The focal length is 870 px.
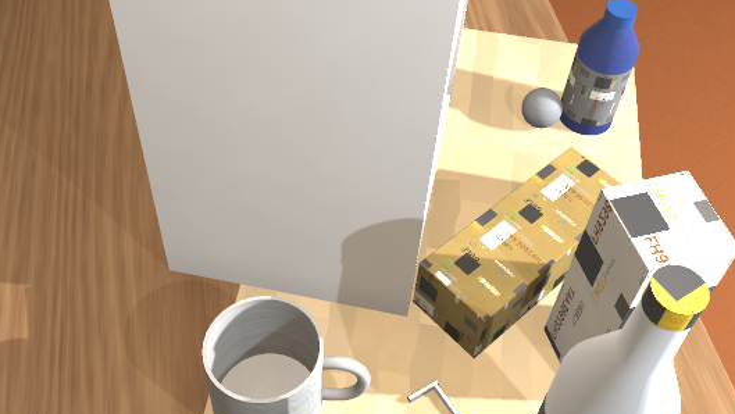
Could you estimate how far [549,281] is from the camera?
0.767 metres

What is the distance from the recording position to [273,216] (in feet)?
2.280

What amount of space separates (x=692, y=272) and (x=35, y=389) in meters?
0.523

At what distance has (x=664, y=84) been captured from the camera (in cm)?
191.5

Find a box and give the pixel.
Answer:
[632, 252]

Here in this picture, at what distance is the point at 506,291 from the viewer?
71.9cm

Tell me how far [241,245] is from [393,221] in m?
0.145

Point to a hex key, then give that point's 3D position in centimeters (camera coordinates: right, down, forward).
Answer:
[453,411], at (7.1, 16.7, 71.4)

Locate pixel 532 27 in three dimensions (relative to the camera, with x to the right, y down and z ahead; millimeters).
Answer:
(197, -214, 1025)

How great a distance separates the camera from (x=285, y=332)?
27.87 inches

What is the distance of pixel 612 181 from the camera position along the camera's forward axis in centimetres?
79.8

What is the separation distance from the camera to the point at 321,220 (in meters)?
0.687

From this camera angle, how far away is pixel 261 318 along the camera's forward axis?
0.694 meters

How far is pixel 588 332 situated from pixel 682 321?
249mm

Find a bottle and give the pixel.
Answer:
[600, 70]

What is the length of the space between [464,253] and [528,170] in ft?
0.605

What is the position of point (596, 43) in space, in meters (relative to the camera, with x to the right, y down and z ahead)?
(0.224, -0.159, 0.839)
